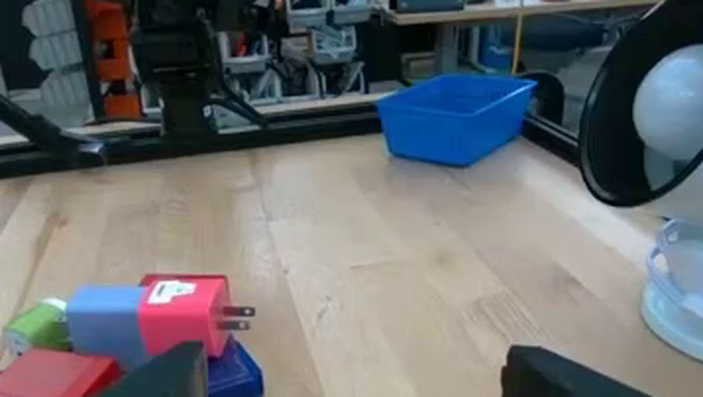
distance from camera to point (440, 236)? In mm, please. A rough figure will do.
~505 millimeters
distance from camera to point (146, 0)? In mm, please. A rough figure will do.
~542 millimeters
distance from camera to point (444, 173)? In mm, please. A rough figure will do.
~629 millimeters
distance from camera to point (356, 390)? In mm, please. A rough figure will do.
~336 millimeters
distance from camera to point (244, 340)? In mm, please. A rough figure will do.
~380 millimeters
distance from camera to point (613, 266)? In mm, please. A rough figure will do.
~454 millimeters
